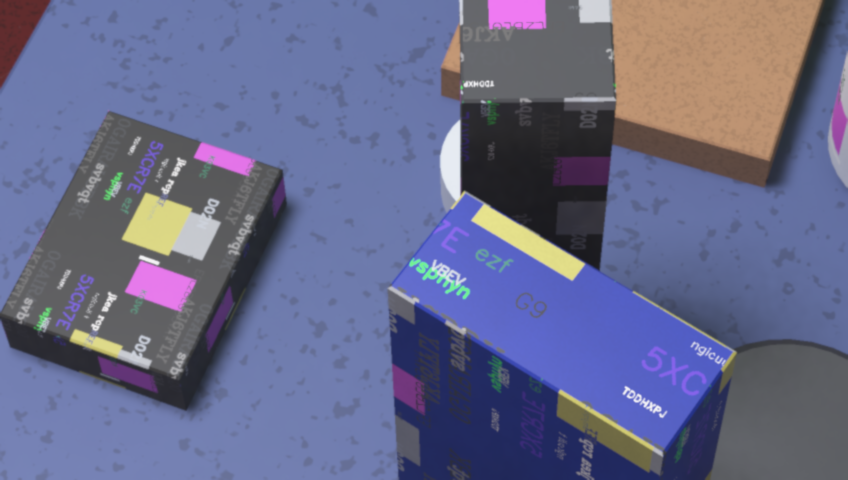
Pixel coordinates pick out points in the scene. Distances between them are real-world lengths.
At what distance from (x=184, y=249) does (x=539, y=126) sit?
0.196 meters

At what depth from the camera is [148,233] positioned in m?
0.883

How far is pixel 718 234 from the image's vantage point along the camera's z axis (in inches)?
35.82

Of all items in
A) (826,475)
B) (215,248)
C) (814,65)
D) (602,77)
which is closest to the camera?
(602,77)

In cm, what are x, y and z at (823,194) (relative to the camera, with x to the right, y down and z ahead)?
(14.5, -1.7, 91.7)

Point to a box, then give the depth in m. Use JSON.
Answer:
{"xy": [145, 260], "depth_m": 0.878}

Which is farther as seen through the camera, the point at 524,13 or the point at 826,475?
the point at 826,475

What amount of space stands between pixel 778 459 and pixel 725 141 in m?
0.132

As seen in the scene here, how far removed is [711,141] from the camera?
35.62 inches

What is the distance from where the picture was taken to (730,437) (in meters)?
0.833

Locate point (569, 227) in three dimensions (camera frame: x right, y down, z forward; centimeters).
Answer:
(4.5, -0.4, 77.9)

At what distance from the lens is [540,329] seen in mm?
697

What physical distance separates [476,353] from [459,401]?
38mm

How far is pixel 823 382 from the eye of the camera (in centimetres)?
84.2

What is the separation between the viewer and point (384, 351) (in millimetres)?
889

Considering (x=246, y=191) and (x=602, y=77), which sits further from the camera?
(x=246, y=191)

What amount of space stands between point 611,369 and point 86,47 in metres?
0.335

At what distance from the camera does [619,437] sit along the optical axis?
2.254 ft
